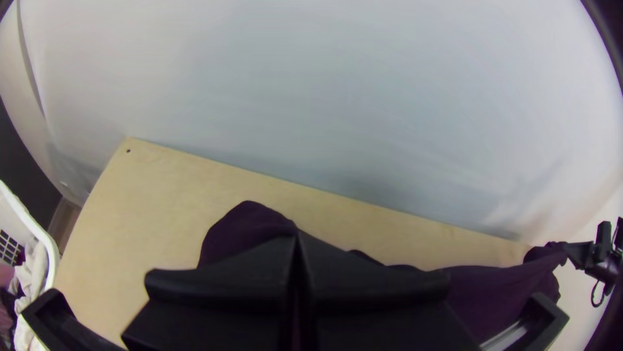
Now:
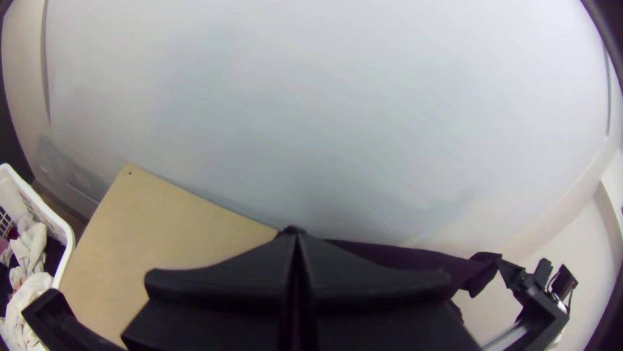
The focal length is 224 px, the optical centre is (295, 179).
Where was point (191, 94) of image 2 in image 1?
out of view
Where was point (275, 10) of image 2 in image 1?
out of view
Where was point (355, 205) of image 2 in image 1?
[485, 146]
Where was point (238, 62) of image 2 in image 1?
out of view
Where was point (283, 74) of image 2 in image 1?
out of view
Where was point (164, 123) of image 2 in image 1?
[156, 46]
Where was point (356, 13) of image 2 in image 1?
out of view
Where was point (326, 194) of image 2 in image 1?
[450, 127]
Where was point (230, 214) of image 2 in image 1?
[293, 186]
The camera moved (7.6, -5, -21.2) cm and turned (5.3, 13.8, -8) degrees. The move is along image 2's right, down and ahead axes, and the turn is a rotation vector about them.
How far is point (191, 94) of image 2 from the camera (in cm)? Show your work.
In image 1: out of view, so can't triangulate
Depth by eye ~ 32.7 cm
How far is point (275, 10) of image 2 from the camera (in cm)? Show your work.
In image 1: out of view, so can't triangulate
Depth by eye ~ 23.5 cm
